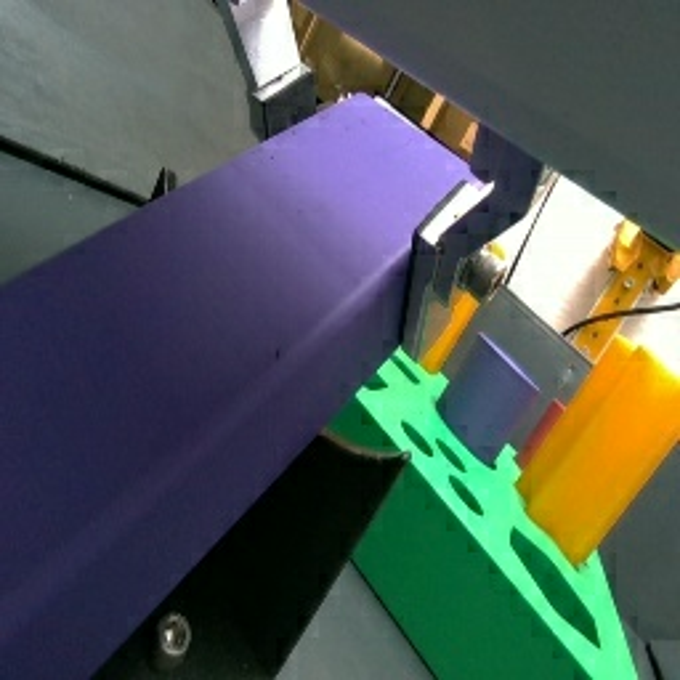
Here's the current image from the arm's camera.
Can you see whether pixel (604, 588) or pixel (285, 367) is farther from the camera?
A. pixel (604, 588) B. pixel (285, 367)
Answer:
A. pixel (604, 588)
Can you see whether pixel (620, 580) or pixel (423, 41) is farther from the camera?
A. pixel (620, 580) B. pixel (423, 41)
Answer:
A. pixel (620, 580)
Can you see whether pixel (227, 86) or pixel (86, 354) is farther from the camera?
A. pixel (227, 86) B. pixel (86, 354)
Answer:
A. pixel (227, 86)
